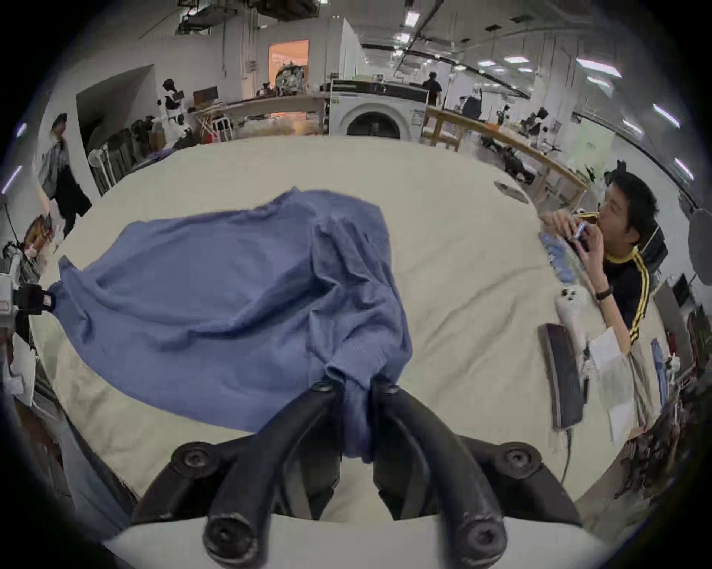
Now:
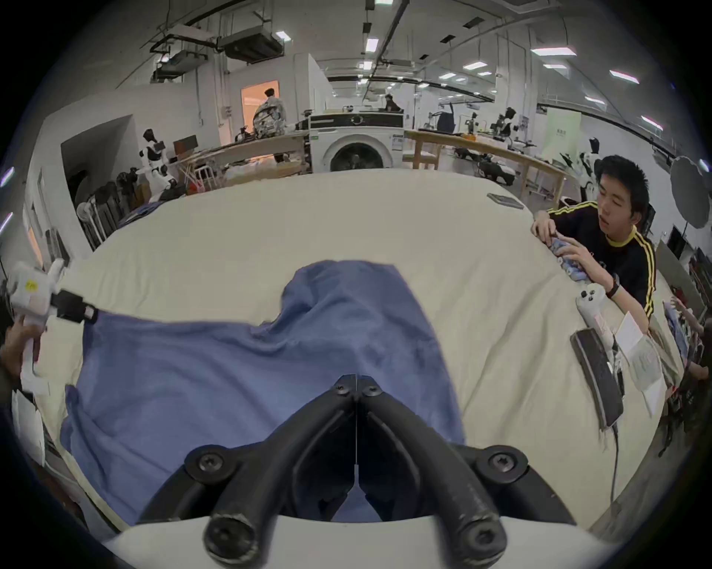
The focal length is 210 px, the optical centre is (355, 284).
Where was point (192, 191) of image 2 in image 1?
[207, 140]
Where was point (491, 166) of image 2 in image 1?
[513, 160]
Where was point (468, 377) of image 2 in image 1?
[420, 332]
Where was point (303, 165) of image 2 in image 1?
[321, 126]
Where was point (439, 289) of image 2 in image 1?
[414, 251]
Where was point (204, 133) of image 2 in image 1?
[225, 85]
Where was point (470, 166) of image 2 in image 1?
[493, 157]
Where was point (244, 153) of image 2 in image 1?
[263, 108]
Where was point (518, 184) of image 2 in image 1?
[536, 184]
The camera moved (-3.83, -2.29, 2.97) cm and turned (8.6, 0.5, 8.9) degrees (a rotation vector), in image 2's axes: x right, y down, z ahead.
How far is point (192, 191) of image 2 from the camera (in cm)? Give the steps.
Same point in image 1: (207, 140)
Lens distortion: too large to triangulate
Depth ≈ 312.2 cm
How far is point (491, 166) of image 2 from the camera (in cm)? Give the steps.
Same point in image 1: (513, 160)
Lens distortion: too large to triangulate
Depth ≈ 296.8 cm
